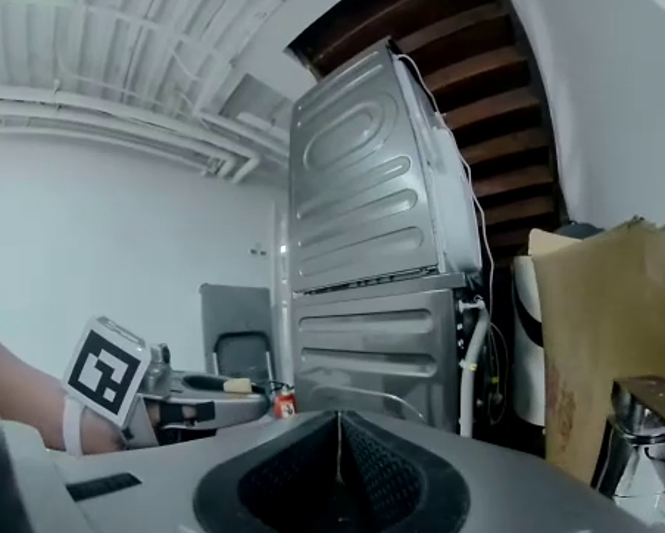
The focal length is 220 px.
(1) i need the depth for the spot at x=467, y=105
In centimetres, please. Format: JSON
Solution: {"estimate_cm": 117.2}
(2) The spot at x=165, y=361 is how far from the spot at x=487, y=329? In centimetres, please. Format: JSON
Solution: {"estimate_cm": 55.9}
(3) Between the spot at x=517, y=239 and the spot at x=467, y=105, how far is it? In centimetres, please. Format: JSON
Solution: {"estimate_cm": 119.3}
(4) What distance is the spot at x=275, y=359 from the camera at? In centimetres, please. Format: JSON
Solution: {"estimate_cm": 202.2}
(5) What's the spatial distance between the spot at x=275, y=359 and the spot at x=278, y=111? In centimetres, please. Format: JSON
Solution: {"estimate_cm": 229.6}
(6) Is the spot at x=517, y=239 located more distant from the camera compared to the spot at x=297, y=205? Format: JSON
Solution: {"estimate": true}
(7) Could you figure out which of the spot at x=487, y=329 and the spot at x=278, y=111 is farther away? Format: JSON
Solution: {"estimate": "spot at x=278, y=111"}
